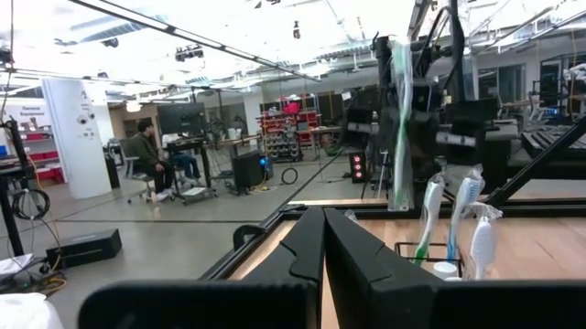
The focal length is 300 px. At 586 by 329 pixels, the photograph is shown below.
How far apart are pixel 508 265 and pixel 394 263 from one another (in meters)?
0.537

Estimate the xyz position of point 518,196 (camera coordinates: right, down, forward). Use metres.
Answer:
(0.517, 0.069, 0.680)

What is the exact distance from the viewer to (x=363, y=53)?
4285mm

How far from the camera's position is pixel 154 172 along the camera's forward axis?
345.8cm

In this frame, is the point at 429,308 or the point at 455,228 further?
the point at 455,228

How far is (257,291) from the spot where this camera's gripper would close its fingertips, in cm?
7.6

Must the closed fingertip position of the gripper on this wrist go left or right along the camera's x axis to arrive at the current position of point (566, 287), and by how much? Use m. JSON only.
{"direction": "right", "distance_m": 0.022}

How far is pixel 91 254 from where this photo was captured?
230.4cm

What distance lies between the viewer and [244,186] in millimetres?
3596

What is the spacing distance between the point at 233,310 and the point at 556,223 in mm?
766

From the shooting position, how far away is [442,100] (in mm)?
417

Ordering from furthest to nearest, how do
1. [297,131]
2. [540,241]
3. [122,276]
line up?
[297,131] → [122,276] → [540,241]

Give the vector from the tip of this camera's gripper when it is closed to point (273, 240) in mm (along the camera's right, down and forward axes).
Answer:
(-61, 147, 561)

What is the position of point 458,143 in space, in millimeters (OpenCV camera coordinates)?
(218, -33, 395)

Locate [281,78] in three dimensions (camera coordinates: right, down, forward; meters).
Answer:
(-0.209, -1.326, 4.401)

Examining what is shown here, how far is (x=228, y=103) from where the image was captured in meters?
4.387

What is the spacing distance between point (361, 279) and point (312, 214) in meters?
0.036

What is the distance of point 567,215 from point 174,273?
198.8 centimetres

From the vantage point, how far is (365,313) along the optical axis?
6.2 cm

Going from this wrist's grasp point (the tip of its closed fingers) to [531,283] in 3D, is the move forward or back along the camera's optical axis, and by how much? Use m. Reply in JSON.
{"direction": "back", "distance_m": 0.074}

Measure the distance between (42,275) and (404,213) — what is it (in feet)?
8.444

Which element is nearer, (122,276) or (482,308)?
(482,308)

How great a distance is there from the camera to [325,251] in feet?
0.296

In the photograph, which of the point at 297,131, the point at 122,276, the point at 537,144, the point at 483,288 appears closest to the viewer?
the point at 483,288

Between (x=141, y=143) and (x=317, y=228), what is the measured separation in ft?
12.370

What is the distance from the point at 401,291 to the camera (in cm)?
4.7

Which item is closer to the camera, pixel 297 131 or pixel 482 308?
pixel 482 308
